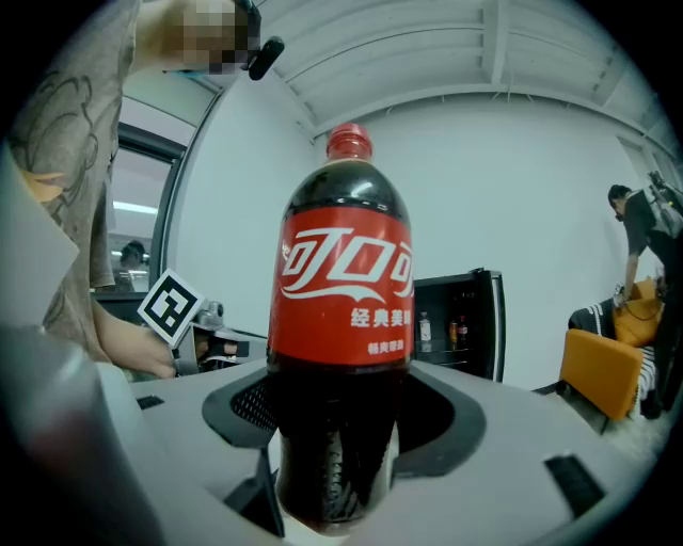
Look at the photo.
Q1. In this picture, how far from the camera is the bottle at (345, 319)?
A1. It's 2.5 inches away.

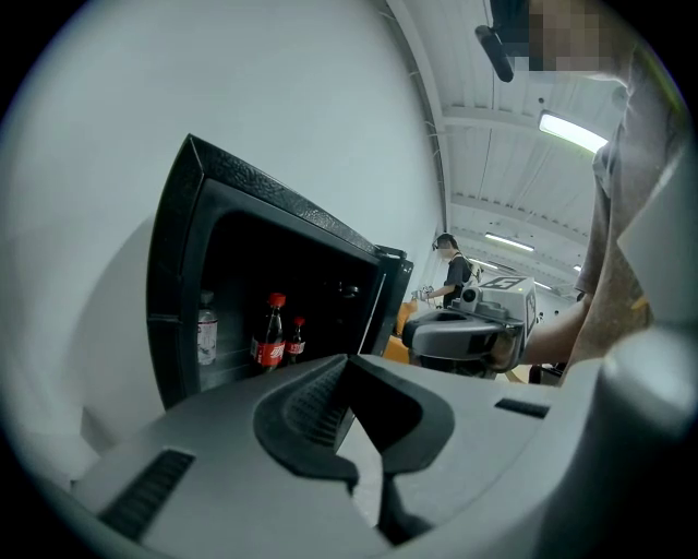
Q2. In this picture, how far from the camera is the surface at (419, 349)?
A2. It's 4.9 inches away.

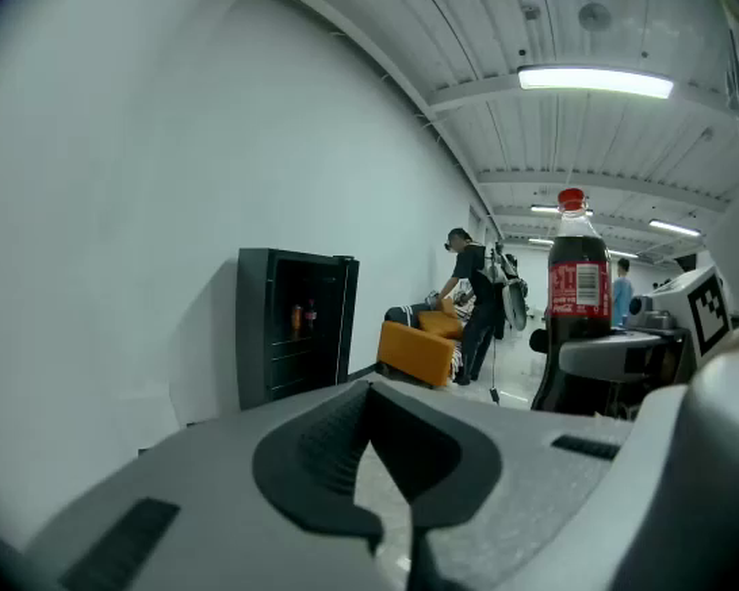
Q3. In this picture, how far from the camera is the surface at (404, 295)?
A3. It's 82.9 inches away.

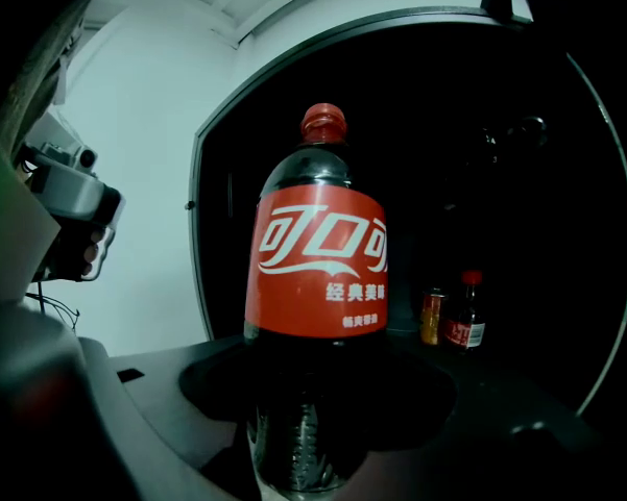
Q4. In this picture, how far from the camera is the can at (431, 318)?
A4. It's 8.7 inches away.

